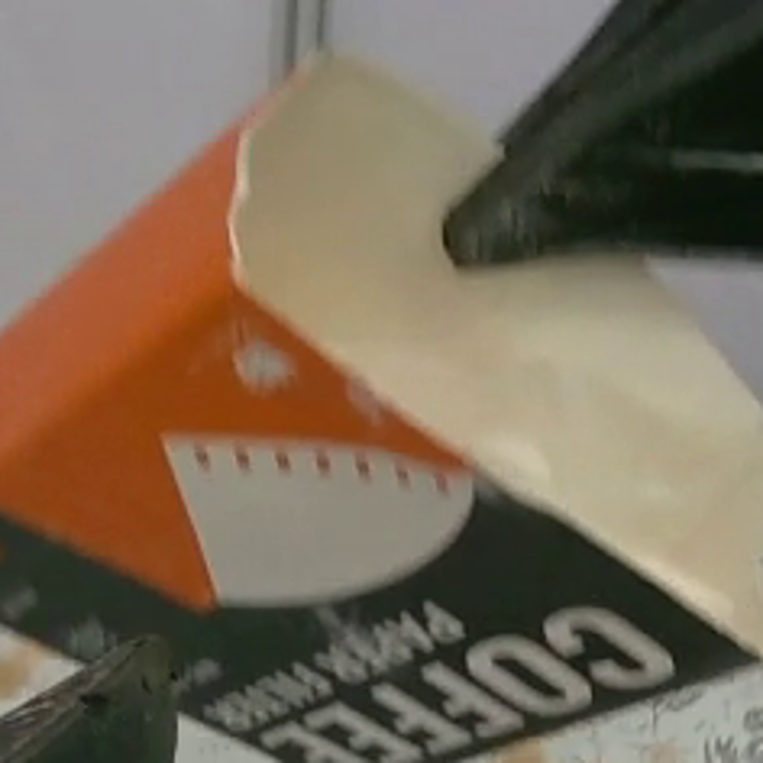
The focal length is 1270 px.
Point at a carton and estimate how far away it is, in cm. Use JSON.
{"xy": [434, 518], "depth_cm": 21.7}
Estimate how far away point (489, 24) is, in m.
0.814
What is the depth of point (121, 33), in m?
0.711
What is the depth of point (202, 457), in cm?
20.9
